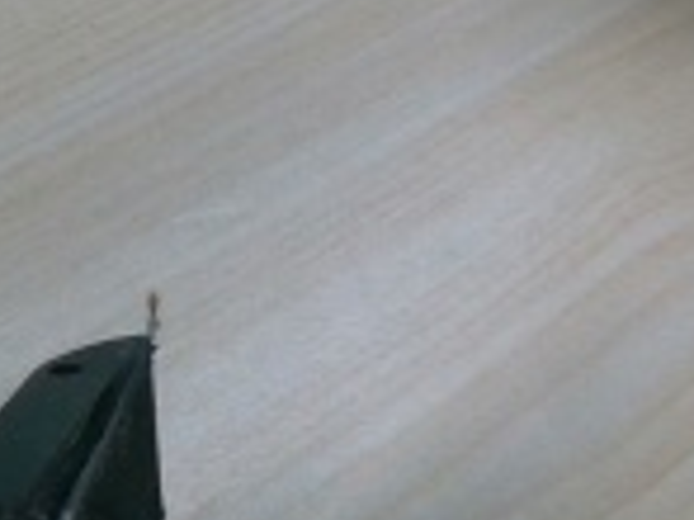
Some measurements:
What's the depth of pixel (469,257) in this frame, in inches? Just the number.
5.8
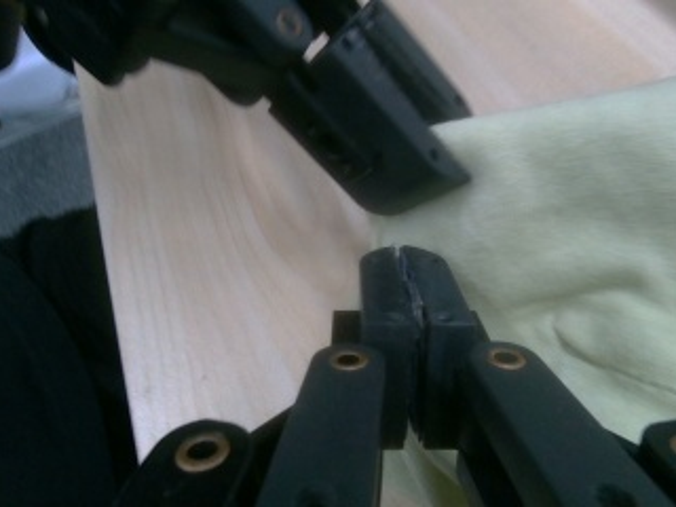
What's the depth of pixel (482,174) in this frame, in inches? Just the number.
3.7
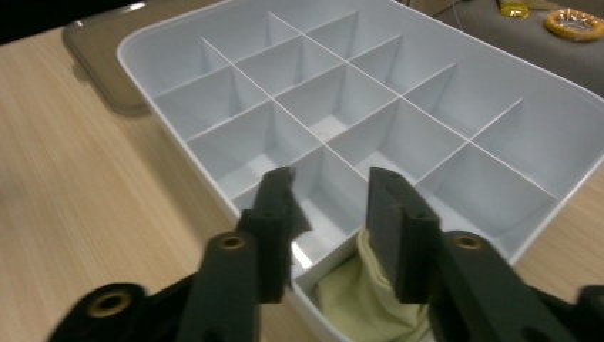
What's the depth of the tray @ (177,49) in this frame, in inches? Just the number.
11.3
